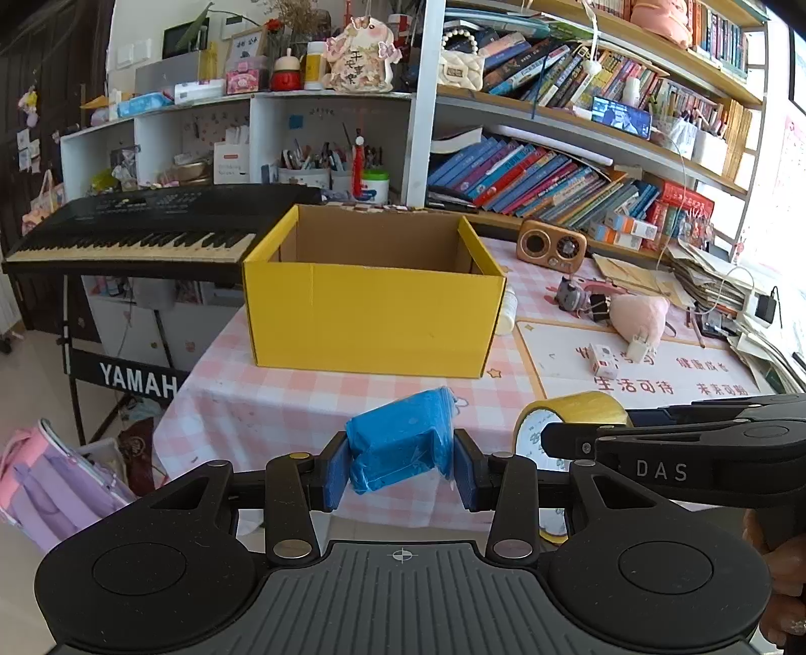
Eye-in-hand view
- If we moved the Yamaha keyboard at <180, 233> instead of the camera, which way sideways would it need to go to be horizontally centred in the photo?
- right
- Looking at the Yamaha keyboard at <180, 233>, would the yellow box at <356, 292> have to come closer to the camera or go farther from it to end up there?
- farther
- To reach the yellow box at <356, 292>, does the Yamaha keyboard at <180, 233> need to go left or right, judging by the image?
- right
